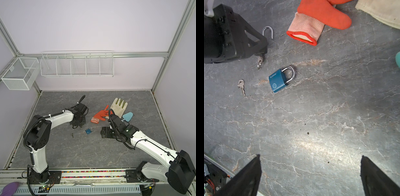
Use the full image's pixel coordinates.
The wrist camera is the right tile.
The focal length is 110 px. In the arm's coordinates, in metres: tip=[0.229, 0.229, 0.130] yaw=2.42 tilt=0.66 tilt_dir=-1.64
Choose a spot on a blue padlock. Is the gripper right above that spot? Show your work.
Blue padlock: at (277, 80)
Spot straight below the gripper: (337, 131)
Error right in the picture ≈ -0.120 m
Error up in the picture ≈ 0.091 m
Picture right, in the arm's axes = (cos(yaw), sin(yaw)) = (cos(2.42), sin(2.42)) = (-0.751, 0.661)
Picture up, in the arm's axes = (-sin(yaw), cos(yaw)) = (-0.661, -0.751)
Move = error right × picture right + error up × picture up = -0.120 × (-0.751, 0.661) + 0.091 × (-0.661, -0.751) = (0.030, -0.148) m
Goal = tip + move = (0.229, 0.229) + (0.030, -0.148) = (0.259, 0.081) m
Length of the move = √(0.030² + (-0.148)²) = 0.151 m
Lined up (within 0.02 m)? 0.151 ≥ 0.02, so no
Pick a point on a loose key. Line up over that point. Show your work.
Loose key: at (241, 85)
Spot straight below the gripper: (337, 131)
Error right in the picture ≈ -0.256 m
Error up in the picture ≈ 0.091 m
Picture right, in the arm's axes = (cos(yaw), sin(yaw)) = (cos(2.42), sin(2.42)) = (-0.751, 0.661)
Picture up, in the arm's axes = (-sin(yaw), cos(yaw)) = (-0.661, -0.751)
Move = error right × picture right + error up × picture up = -0.256 × (-0.751, 0.661) + 0.091 × (-0.661, -0.751) = (0.132, -0.238) m
Goal = tip + move = (0.229, 0.229) + (0.132, -0.238) = (0.361, -0.009) m
Length of the move = √(0.132² + (-0.238)²) = 0.272 m
Lined up before the move (within 0.02 m)? 0.272 ≥ 0.02, so no
